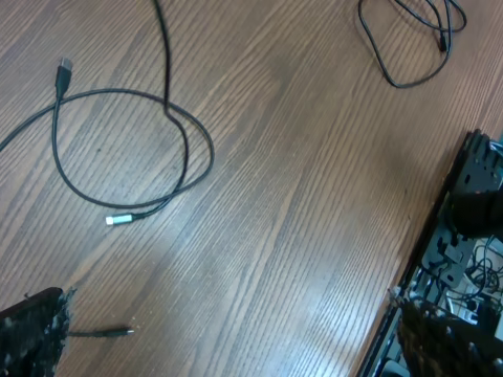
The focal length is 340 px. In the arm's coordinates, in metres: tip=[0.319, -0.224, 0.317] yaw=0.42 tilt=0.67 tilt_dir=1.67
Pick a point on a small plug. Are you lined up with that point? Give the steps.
Small plug: pixel (63, 78)
Spot straight below the gripper: (170, 264)
Error right in the image ~ -0.137 m
Error up in the image ~ 0.218 m
Image right, in the arm's axes = (cos(yaw), sin(yaw)) = (cos(0.42), sin(0.42)) = (0.913, 0.408)
Image up, in the arm's axes = (-sin(yaw), cos(yaw)) = (-0.408, 0.913)
Move = error right * image right + error up * image up = -0.137 * (0.913, 0.408) + 0.218 * (-0.408, 0.913) = (-0.214, 0.143) m
Target = tip + move = (0.319, -0.224) + (-0.214, 0.143) = (0.105, -0.081) m
Distance to move = sqrt((-0.214)**2 + 0.143**2) = 0.257 m
Lined up (within 0.02 m)? 0.257 >= 0.02, so no
